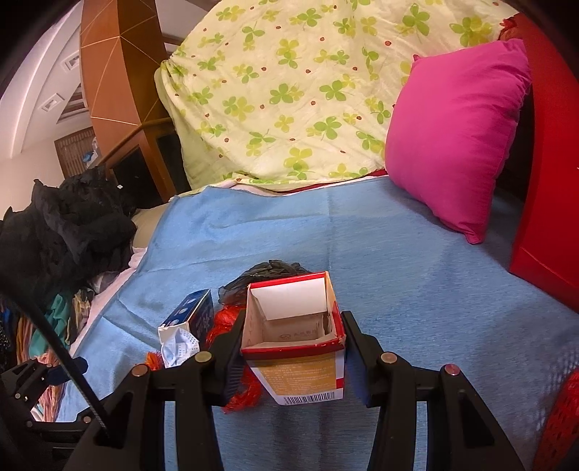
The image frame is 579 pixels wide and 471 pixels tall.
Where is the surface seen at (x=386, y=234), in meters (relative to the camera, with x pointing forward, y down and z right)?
(0.318, -0.033, 0.141)

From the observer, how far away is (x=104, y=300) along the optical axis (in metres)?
0.434

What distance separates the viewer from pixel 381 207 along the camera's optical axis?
397mm

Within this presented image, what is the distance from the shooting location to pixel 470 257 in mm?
224

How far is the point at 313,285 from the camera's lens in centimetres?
12.2

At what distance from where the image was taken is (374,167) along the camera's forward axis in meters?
0.645

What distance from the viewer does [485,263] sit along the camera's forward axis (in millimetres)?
209

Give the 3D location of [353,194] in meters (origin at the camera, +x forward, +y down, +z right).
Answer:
(0.493, -0.144, 0.139)

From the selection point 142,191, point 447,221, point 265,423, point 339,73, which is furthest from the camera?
point 142,191

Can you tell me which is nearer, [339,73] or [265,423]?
[265,423]

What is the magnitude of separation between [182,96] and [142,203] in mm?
542

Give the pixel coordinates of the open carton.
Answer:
[294,337]

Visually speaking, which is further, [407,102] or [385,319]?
[407,102]

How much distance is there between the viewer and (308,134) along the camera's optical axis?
716 millimetres

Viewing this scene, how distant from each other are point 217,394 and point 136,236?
807mm

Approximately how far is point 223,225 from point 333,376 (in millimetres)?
493

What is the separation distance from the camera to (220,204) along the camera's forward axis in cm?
56.5

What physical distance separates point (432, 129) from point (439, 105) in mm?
46
